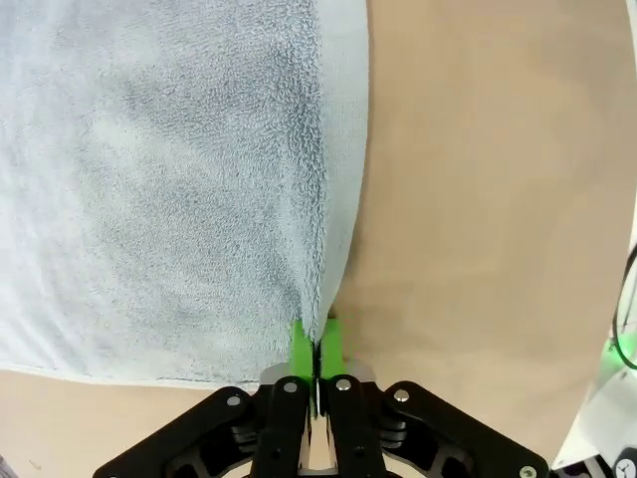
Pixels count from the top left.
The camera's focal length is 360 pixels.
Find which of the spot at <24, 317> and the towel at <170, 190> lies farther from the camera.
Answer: I think the spot at <24, 317>.
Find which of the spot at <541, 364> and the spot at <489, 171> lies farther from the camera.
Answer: I think the spot at <541, 364>.
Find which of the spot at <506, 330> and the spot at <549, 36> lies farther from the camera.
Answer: I think the spot at <506, 330>.
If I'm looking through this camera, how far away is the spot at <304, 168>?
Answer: It's 0.13 metres away.
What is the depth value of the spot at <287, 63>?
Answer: It's roughly 0.12 metres from the lens.
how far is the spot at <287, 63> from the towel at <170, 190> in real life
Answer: About 0.07 metres.
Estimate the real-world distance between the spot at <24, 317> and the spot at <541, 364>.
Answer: approx 0.30 metres
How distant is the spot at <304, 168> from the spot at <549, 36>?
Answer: Best guess: 0.11 metres.
